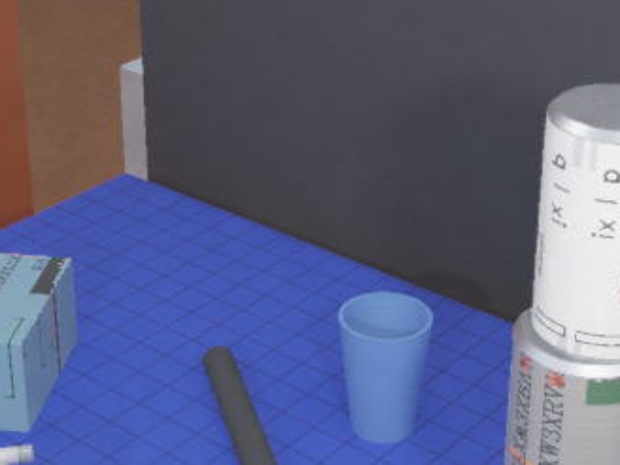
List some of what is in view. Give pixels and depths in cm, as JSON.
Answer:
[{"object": "box", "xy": [6, 343], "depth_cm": 105.8}]

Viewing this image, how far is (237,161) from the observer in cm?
143.7

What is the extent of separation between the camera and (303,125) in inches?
53.55

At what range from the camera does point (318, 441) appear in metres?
1.085

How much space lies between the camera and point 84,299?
1.264 m

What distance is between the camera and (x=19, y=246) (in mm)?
1348

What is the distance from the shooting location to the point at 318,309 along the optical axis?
1251mm

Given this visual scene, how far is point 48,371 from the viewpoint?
44.45 inches
